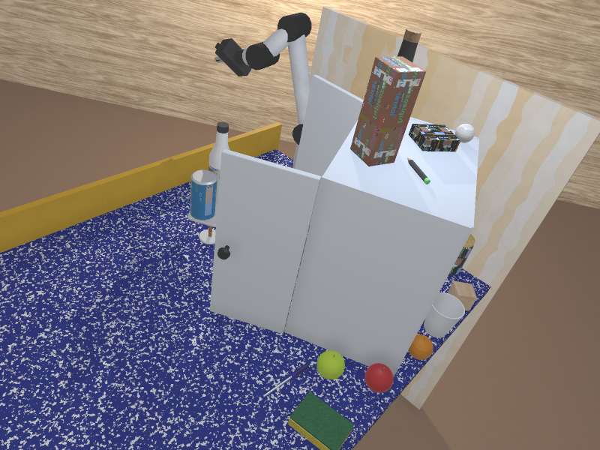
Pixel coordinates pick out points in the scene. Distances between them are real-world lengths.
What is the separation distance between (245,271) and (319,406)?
1.063 feet

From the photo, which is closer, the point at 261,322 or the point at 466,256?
the point at 261,322

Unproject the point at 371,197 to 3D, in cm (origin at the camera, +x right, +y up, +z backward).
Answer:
(12.9, 4.9, -81.9)

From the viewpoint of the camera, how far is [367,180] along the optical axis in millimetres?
851

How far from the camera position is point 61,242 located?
121.5cm

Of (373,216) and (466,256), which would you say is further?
(466,256)

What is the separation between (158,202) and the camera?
4.635 ft

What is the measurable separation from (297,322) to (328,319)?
0.269ft

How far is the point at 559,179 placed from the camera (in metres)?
1.274

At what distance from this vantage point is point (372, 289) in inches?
37.05

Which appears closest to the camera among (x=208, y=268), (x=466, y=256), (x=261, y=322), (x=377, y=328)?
(x=377, y=328)

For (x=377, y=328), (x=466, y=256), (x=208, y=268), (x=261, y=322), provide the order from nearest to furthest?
(x=377, y=328) < (x=261, y=322) < (x=208, y=268) < (x=466, y=256)

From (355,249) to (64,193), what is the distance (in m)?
0.814

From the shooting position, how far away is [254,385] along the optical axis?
98.9 cm

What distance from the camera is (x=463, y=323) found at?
1685 millimetres

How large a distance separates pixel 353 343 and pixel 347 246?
281 millimetres

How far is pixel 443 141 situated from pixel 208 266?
684 millimetres

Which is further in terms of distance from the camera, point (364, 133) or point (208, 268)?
point (208, 268)

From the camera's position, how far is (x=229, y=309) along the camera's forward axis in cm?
109.8

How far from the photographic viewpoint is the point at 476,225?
59.04 inches

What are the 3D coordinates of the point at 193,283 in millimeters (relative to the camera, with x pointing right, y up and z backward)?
(-279, -152, -1185)

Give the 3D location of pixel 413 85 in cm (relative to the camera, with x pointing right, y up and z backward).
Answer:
(20.3, 24.8, -81.0)

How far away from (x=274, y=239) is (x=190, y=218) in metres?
0.364
